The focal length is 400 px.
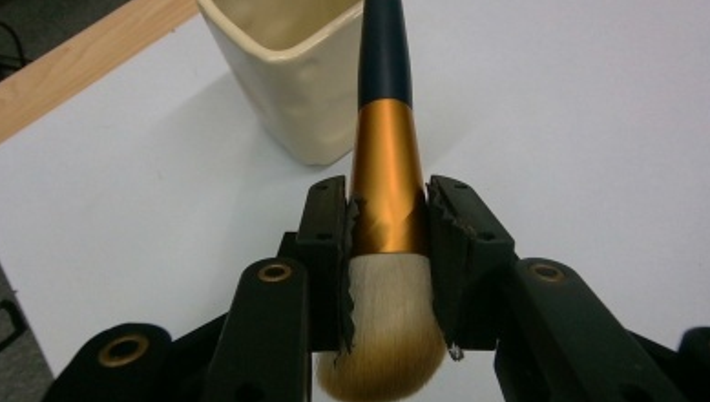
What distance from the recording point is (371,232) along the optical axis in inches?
3.69

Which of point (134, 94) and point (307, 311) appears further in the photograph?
point (134, 94)

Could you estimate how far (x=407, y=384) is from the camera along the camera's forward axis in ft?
0.270

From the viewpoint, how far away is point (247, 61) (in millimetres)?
188

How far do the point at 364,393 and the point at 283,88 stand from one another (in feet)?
0.490

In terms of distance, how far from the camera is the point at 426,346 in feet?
0.275

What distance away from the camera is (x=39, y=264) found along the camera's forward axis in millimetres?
265

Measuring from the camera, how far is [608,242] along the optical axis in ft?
0.774

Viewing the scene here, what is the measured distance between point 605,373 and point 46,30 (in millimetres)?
1723

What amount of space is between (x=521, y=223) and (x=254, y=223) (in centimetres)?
16.9

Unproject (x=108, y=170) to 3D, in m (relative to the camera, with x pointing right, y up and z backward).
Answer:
(-0.183, 0.022, -0.289)

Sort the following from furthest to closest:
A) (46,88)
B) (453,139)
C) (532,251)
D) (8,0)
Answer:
(8,0)
(46,88)
(453,139)
(532,251)

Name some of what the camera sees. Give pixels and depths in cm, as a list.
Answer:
- makeup brush [384,161]: 10.1 cm
- cream cup [302,61]: 17.9 cm

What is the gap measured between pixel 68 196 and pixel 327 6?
228mm

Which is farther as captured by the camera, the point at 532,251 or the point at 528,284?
the point at 532,251

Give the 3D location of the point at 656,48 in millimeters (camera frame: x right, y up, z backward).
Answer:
(219, 111, -287)

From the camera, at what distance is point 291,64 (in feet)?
0.586

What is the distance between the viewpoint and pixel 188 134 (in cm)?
29.5
